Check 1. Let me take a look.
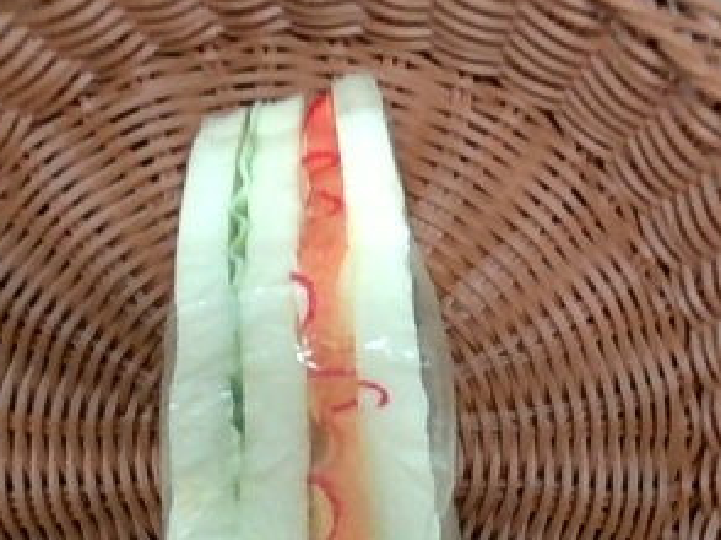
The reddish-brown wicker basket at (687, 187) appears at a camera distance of 9 inches.
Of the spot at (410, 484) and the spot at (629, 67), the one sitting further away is the spot at (629, 67).
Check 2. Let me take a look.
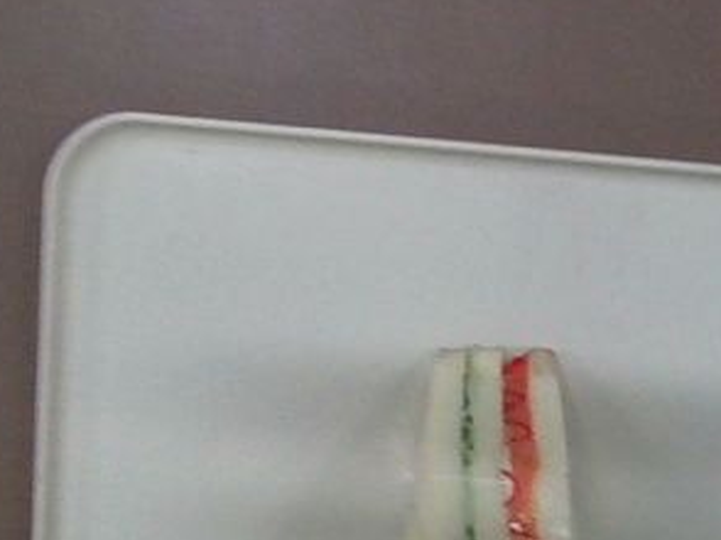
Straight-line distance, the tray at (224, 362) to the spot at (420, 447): 3 inches.
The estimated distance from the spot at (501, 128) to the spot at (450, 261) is 2 inches.
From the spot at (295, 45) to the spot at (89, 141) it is 3 inches.
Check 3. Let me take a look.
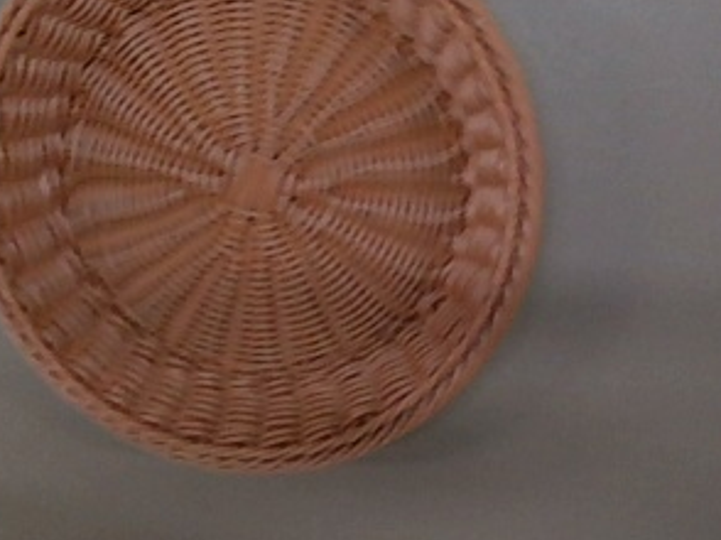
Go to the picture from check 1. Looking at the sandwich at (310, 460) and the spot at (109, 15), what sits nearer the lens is the sandwich at (310, 460).
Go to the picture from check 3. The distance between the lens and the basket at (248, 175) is 20 inches.
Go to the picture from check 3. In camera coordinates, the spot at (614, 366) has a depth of 21 inches.
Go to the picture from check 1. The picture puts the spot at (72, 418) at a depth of 10 inches.
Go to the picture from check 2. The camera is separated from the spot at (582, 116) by 15 inches.
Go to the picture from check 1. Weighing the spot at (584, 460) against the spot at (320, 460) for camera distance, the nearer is the spot at (320, 460).
